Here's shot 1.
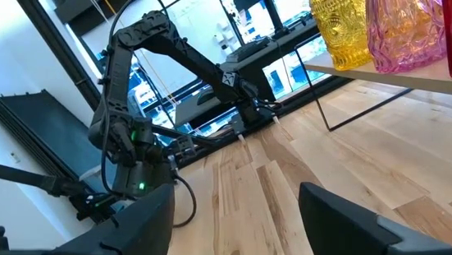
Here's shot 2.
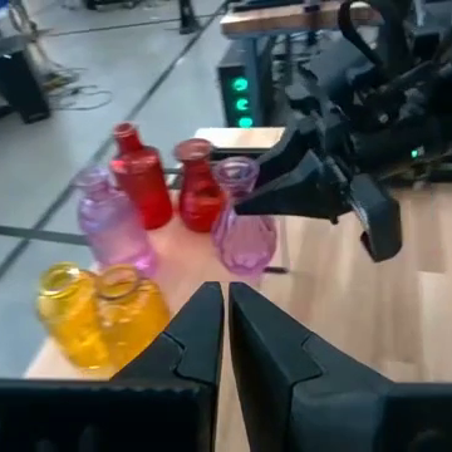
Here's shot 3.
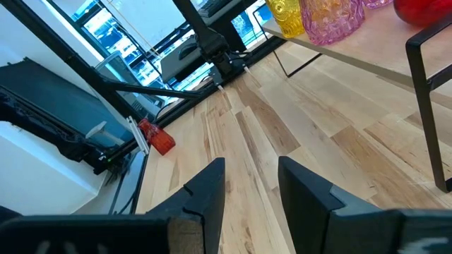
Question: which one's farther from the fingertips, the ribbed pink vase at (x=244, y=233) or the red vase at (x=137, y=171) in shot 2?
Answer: the red vase

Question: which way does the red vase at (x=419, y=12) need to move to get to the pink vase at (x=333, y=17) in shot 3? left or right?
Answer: left

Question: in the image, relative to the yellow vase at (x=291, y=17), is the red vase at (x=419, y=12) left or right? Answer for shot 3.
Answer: right

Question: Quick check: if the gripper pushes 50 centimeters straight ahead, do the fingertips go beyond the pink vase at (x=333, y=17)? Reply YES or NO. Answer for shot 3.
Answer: YES

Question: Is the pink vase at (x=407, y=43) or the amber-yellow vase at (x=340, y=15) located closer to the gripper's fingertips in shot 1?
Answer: the pink vase

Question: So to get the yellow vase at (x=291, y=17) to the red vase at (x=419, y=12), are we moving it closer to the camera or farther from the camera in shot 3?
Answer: closer

